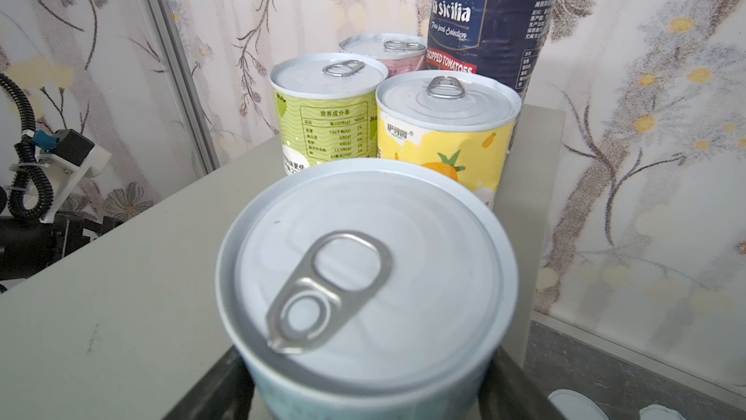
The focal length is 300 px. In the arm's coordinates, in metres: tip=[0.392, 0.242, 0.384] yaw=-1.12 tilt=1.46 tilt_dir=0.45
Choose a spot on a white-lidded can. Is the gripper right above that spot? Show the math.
White-lidded can: pixel (367, 205)
Where the gripper would land: (360, 356)
Offset right in the image ~ 0.003 m
Offset up in the image ~ 0.022 m
Image right, in the arm's axes = (cos(yaw), sin(yaw)) = (cos(-1.12), sin(-1.12)) = (0.436, -0.900)
Image up, in the arm's axes = (-sin(yaw), cos(yaw)) = (0.900, 0.436)
Move = offset right * image right + offset up * image up = 0.003 * (0.436, -0.900) + 0.022 * (0.900, 0.436) = (0.021, 0.007) m
Target = tip + move = (0.392, 0.242) + (0.021, 0.007) = (0.413, 0.249) m
Length of the move = sqrt(0.021**2 + 0.007**2) = 0.022 m
Lined up (within 0.02 m)? 0.022 >= 0.02, so no
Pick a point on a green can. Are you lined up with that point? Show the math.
Green can: pixel (323, 85)
Where the gripper would land: (360, 356)
Offset right in the image ~ -0.022 m
Offset up in the image ~ 0.132 m
Image right, in the arm's axes = (cos(yaw), sin(yaw)) = (cos(-1.12), sin(-1.12)) = (0.436, -0.900)
Image up, in the arm's axes = (-sin(yaw), cos(yaw)) = (0.900, 0.436)
Move = offset right * image right + offset up * image up = -0.022 * (0.436, -0.900) + 0.132 * (0.900, 0.436) = (0.109, 0.077) m
Target = tip + move = (0.392, 0.242) + (0.109, 0.077) = (0.501, 0.319) m
Length of the move = sqrt(0.109**2 + 0.077**2) = 0.133 m
Lined up (within 0.02 m)? 0.133 >= 0.02, so no
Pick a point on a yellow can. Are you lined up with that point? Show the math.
Yellow can: pixel (445, 117)
Where the gripper would land: (360, 356)
Offset right in the image ~ 0.042 m
Offset up in the image ~ 0.087 m
Image right, in the arm's axes = (cos(yaw), sin(yaw)) = (cos(-1.12), sin(-1.12)) = (0.436, -0.900)
Image up, in the arm's axes = (-sin(yaw), cos(yaw)) = (0.900, 0.436)
Move = offset right * image right + offset up * image up = 0.042 * (0.436, -0.900) + 0.087 * (0.900, 0.436) = (0.097, 0.000) m
Target = tip + move = (0.392, 0.242) + (0.097, 0.000) = (0.489, 0.242) m
Length of the move = sqrt(0.097**2 + 0.000**2) = 0.097 m
Lined up (within 0.02 m)? 0.097 >= 0.02, so no
